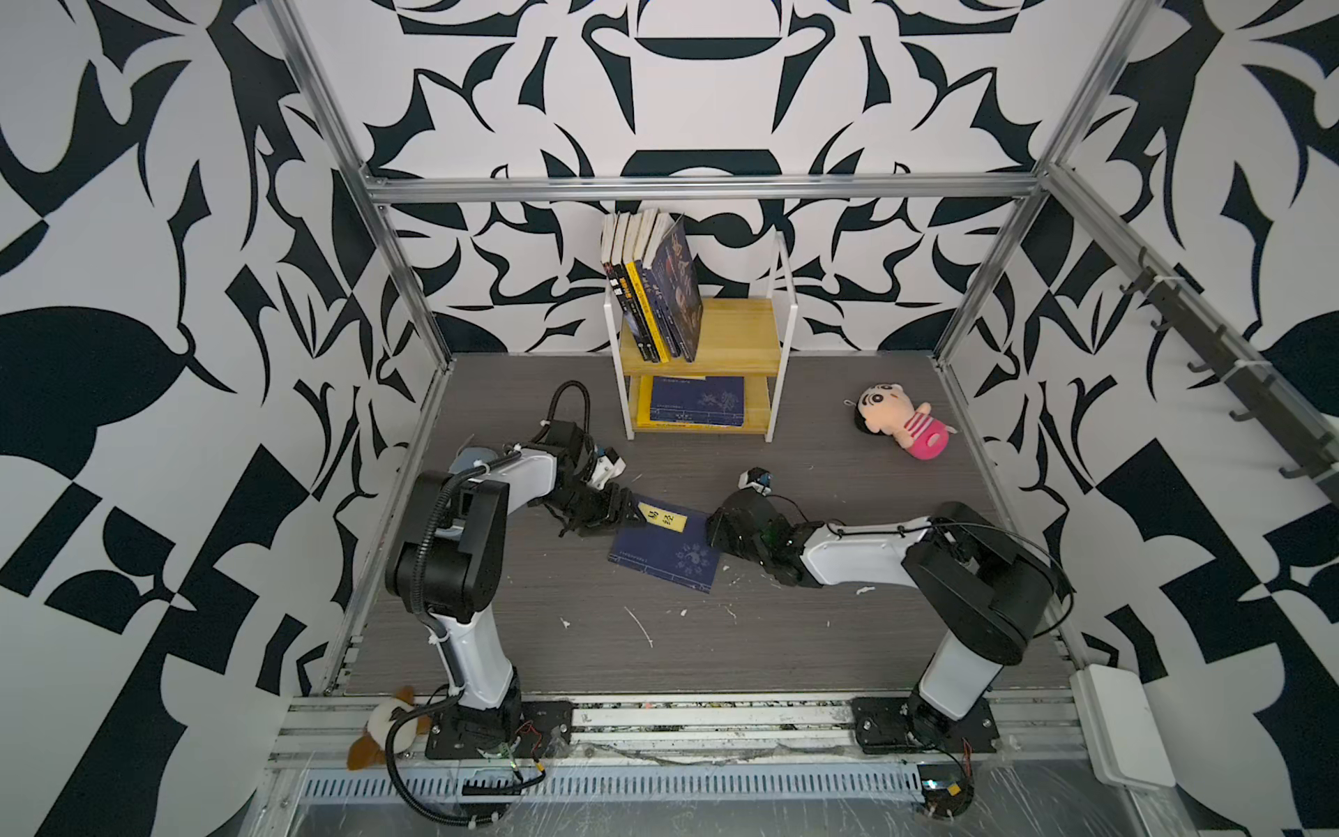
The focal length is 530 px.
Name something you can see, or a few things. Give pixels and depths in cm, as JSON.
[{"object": "black deer antler book", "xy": [639, 316], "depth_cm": 86.0}, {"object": "white power box", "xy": [1123, 737], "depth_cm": 70.4}, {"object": "black book standing on shelf", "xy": [611, 270], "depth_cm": 79.8}]
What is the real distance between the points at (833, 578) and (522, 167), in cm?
84.5
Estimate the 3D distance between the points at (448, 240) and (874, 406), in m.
0.911
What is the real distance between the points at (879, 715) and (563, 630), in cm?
48.8
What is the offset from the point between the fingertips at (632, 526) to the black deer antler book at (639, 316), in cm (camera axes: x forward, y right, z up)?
-7.0, 1.7, 35.8
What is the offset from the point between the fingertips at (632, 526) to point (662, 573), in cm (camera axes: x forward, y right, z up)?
-2.8, 5.3, -7.4
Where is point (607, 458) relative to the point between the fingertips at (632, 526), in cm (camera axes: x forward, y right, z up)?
-1.3, -4.3, 12.2
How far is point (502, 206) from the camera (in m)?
1.004
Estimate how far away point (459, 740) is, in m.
0.741
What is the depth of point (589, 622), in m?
0.857
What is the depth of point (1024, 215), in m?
0.990
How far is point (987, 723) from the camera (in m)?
0.759
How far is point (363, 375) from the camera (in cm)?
98.9
